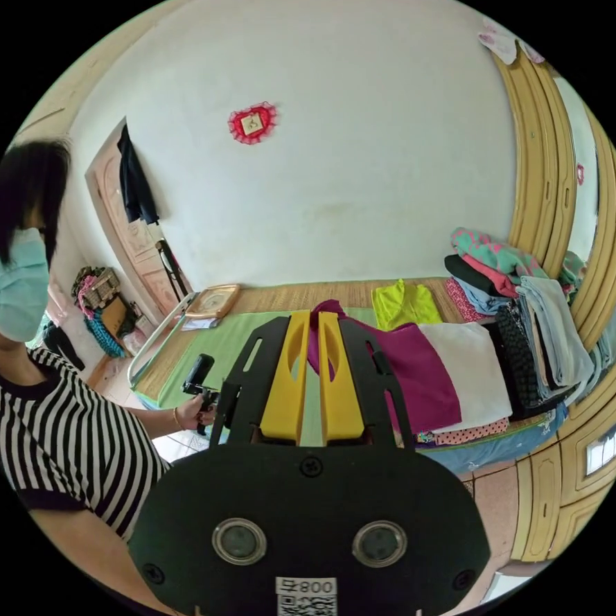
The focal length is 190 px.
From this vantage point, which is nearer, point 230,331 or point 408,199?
point 408,199

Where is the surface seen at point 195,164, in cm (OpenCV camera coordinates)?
(-90.9, -117.3, 117.2)

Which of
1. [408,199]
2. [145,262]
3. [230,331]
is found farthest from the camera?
[145,262]

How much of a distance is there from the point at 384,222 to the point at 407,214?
174 mm

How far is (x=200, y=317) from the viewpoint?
1551mm

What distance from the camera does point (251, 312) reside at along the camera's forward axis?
5.076 feet

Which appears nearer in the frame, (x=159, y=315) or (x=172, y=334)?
(x=172, y=334)

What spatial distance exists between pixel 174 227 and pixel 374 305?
6.441 ft

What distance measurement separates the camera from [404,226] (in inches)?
48.98

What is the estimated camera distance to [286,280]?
1.73 meters

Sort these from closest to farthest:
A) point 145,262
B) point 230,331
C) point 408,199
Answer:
point 408,199 < point 230,331 < point 145,262

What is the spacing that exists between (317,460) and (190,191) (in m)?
1.95

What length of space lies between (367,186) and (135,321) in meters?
3.54

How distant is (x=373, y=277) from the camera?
154.9 centimetres

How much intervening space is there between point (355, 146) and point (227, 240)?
49.61 inches

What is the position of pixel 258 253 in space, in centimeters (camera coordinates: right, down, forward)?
(-43.2, -47.2, 162.3)

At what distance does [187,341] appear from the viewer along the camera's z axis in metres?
1.43

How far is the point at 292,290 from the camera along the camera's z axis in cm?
166.0

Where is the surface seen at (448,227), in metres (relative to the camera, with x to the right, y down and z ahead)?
(1.029, -0.602, 1.143)

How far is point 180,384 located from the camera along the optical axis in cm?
110.1

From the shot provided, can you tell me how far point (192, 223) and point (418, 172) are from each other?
6.146 feet

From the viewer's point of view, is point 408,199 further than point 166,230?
No

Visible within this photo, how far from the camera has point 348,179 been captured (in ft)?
3.75
